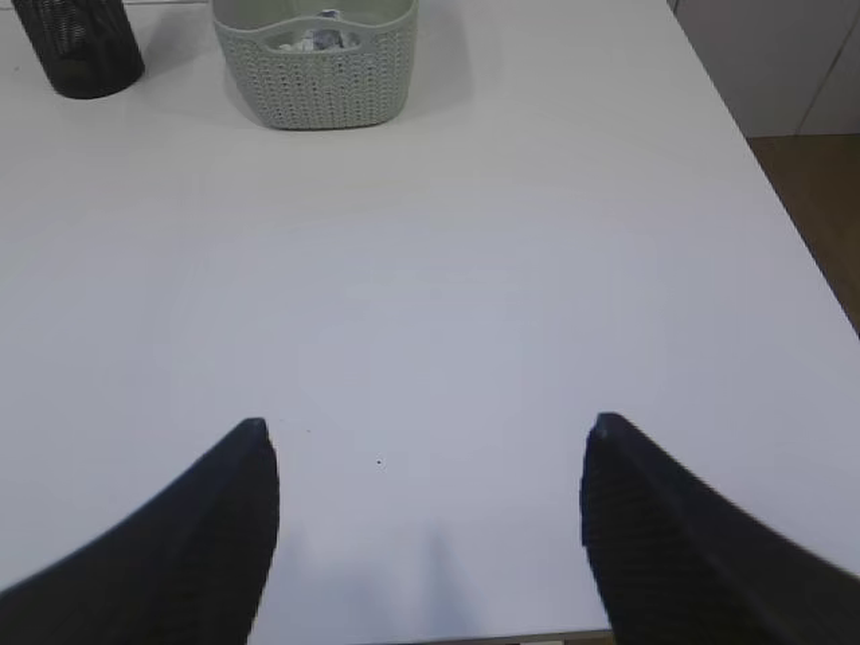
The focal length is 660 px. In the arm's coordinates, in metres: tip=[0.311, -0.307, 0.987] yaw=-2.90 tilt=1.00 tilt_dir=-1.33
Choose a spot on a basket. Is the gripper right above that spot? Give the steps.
Basket: pixel (354, 86)
Where the gripper would land: (420, 614)
Gap right in the picture ≈ -0.048 m
Gap up in the picture ≈ 0.360 m
Picture right, in the arm's axes = (cos(yaw), sin(yaw)) = (cos(-2.90), sin(-2.90)) = (-0.971, -0.239)
Picture up, in the arm's axes = (-sin(yaw), cos(yaw)) = (0.239, -0.971)
Move = gap right · picture right + gap up · picture up = -0.048 · (-0.971, -0.239) + 0.360 · (0.239, -0.971) = (0.133, -0.338) m
New position = tip + move = (0.311, -0.307) + (0.133, -0.338) = (0.444, -0.645) m
Length of the move = √(0.133² + (-0.338)²) = 0.363 m
Lined up (within 0.02 m)? 0.363 ≥ 0.02, so no
